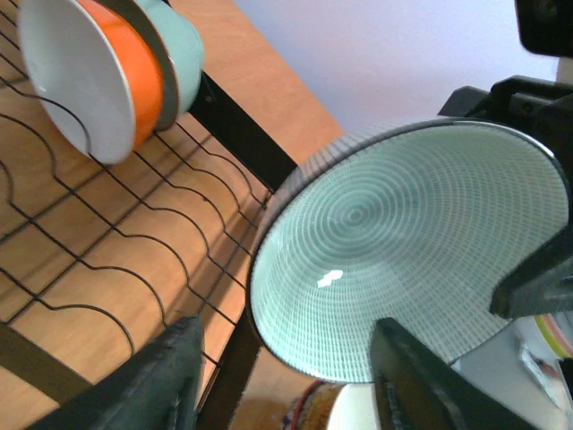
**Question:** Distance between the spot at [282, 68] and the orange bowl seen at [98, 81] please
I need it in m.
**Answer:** 0.496 metres

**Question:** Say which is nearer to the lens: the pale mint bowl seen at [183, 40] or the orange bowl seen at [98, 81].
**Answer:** The orange bowl

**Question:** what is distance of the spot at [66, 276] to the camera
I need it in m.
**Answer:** 0.239 metres

